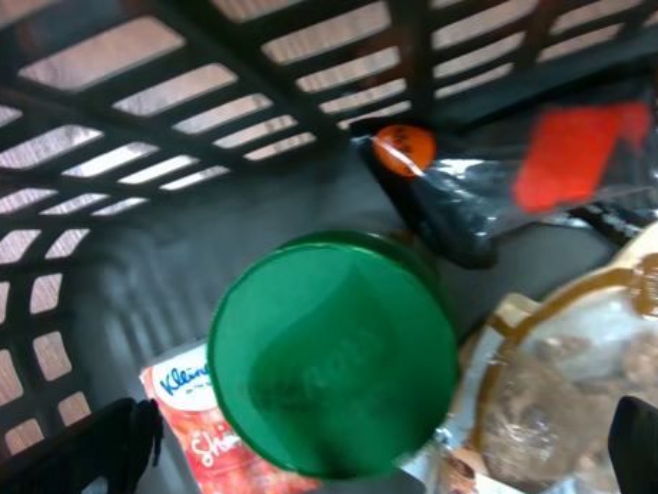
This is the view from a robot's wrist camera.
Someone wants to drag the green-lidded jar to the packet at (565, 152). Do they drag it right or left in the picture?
right
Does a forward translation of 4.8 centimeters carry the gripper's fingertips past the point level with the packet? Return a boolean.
false
